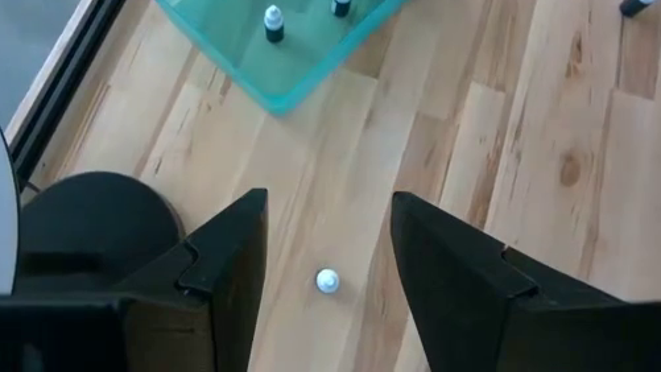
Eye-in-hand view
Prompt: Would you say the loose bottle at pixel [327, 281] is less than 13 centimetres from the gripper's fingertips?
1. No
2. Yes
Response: 1. No

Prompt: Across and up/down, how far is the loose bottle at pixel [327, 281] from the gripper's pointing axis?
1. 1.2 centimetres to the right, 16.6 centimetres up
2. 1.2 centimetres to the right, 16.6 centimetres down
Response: 2. 1.2 centimetres to the right, 16.6 centimetres down

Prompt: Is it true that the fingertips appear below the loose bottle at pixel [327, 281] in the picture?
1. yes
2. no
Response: 2. no

